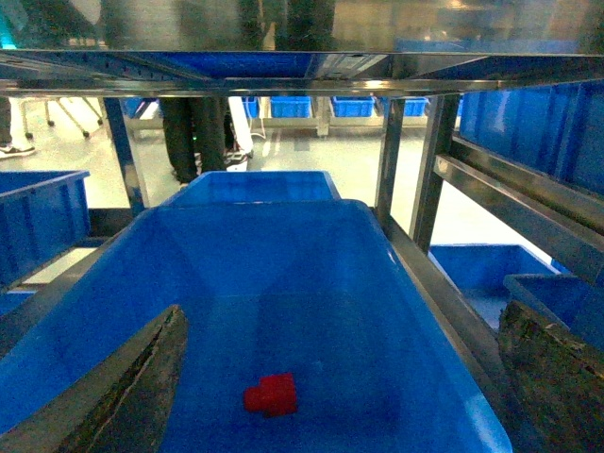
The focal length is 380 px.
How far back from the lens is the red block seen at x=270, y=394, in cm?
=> 41.1 centimetres from the camera.
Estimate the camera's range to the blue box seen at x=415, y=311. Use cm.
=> Around 32.3 centimetres.
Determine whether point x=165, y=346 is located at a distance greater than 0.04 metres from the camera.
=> yep
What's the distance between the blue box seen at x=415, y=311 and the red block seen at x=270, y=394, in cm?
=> About 19.2 centimetres.
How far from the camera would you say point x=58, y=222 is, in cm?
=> It's 90.7 centimetres away.
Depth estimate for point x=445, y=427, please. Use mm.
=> 262 millimetres or so.
